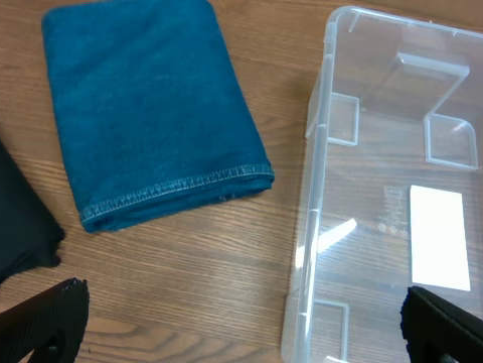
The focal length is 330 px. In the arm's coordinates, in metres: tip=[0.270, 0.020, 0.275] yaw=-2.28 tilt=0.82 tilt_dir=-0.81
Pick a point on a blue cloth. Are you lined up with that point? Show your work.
Blue cloth: pixel (163, 150)
Going straight down, the gripper lands at: (213, 303)
Offset right in the picture ≈ -0.062 m
Offset up in the picture ≈ 0.154 m
Picture right, in the arm's axes = (cos(yaw), sin(yaw)) = (cos(-2.28), sin(-2.28)) = (-0.651, -0.759)
Picture up, in the arm's axes = (-sin(yaw), cos(yaw)) = (0.759, -0.651)
Move = offset right × picture right + offset up × picture up = -0.062 × (-0.651, -0.759) + 0.154 × (0.759, -0.651) = (0.157, -0.053) m
Target = tip + move = (0.270, 0.020) + (0.157, -0.053) = (0.427, -0.033) m
Length of the move = √(0.157² + (-0.053)²) = 0.166 m
Lined up (within 0.02 m)? 0.166 ≥ 0.02, so no
